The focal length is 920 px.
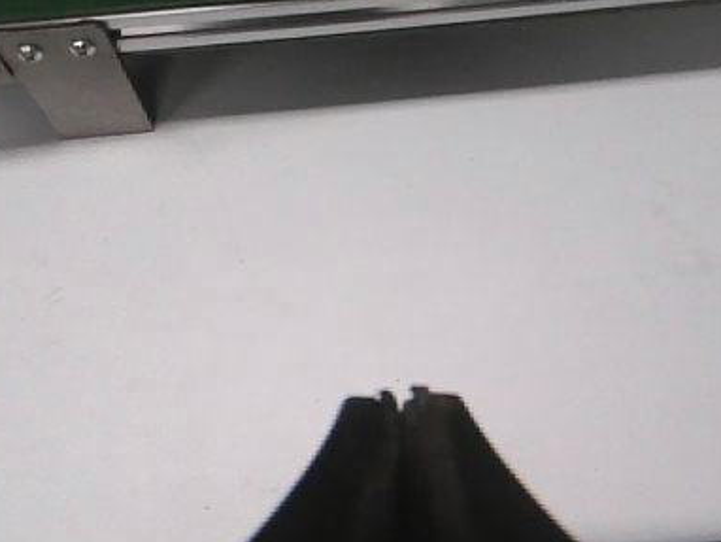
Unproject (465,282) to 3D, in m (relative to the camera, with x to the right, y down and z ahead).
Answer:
(0.037, 0.004, 0.326)

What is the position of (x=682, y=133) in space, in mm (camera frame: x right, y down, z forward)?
(121, -52, 344)

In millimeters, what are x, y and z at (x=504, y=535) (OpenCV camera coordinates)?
(13, 23, 81)

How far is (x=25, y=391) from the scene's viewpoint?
31.6cm

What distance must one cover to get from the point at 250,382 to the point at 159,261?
0.180ft

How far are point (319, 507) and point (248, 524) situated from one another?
0.730 ft

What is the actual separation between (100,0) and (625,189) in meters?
0.191

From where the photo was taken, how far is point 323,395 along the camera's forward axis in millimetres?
314

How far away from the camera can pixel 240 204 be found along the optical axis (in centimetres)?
33.7

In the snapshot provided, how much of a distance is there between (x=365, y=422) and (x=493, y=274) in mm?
220

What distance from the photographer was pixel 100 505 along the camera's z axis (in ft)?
0.999

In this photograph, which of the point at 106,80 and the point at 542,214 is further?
the point at 542,214

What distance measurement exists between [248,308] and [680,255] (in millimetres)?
155

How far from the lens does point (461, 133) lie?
34.5 centimetres

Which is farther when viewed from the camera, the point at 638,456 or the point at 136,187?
the point at 136,187

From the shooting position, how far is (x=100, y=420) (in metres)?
0.313

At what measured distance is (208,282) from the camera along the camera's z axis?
32.8 centimetres

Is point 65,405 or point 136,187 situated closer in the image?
point 65,405

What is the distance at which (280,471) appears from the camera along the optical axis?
0.307 metres

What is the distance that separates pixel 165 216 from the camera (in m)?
0.336

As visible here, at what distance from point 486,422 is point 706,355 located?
0.080 meters
